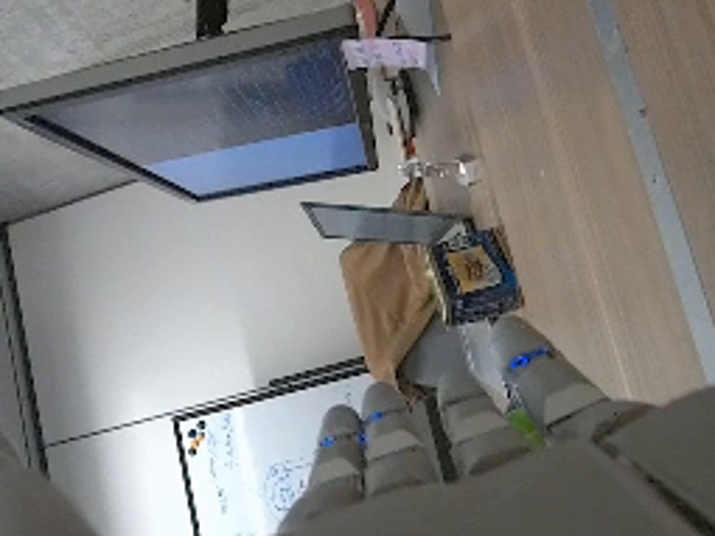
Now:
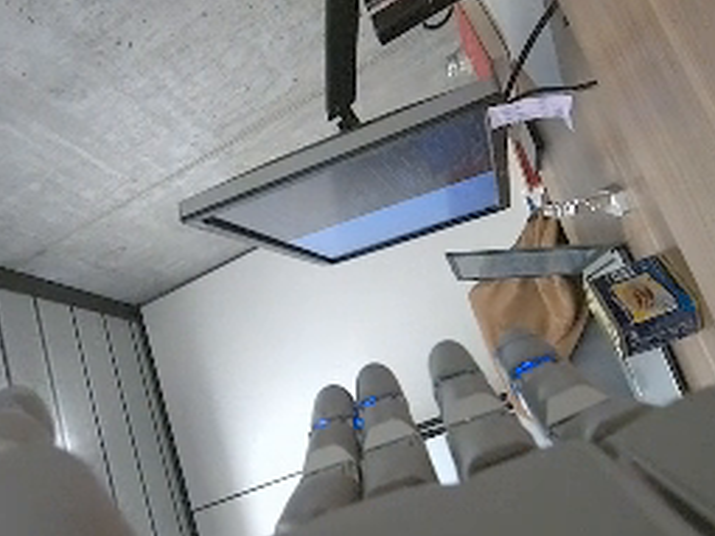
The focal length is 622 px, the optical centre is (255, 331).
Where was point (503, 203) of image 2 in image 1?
[371, 163]
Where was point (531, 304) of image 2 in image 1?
[395, 272]
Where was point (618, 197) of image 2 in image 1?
[467, 166]
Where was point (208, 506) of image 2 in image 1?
[64, 442]
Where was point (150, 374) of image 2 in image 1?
[11, 301]
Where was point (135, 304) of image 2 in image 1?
[1, 222]
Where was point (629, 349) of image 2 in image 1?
[454, 318]
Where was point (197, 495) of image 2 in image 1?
[53, 430]
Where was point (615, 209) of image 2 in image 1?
[463, 177]
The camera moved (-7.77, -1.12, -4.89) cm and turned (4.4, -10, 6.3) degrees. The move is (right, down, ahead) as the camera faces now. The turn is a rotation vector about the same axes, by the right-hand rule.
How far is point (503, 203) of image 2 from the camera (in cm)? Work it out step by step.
In image 1: (371, 163)
Lens distortion: small, but non-square pixels can throw off triangulation
Depth ≈ 111.6 cm
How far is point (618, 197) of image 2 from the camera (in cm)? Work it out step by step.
In image 1: (467, 166)
Lens distortion: small, but non-square pixels can throw off triangulation
Depth ≈ 76.2 cm
